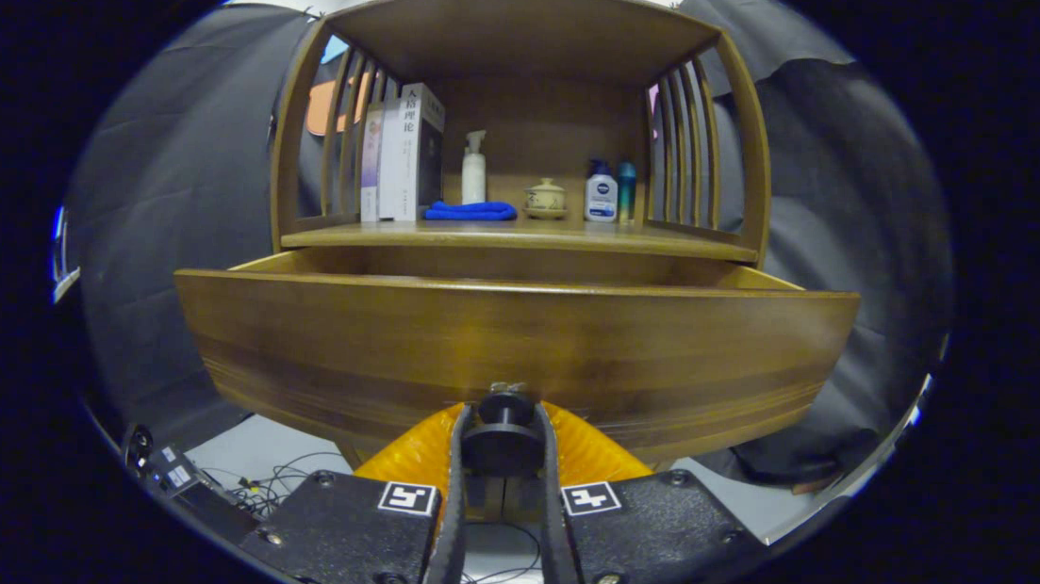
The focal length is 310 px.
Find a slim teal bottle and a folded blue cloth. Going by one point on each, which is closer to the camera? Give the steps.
Slim teal bottle: at (626, 190), depth ≈ 57.3 cm
Folded blue cloth: at (470, 211), depth ≈ 46.8 cm
Compare the depths: 46.8 < 57.3
Closer: folded blue cloth
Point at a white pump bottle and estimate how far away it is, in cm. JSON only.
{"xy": [473, 170], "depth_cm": 54.4}
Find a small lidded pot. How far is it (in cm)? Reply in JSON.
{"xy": [545, 198], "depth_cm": 53.3}
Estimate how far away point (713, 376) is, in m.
0.149
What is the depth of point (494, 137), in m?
0.564
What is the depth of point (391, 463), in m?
0.088
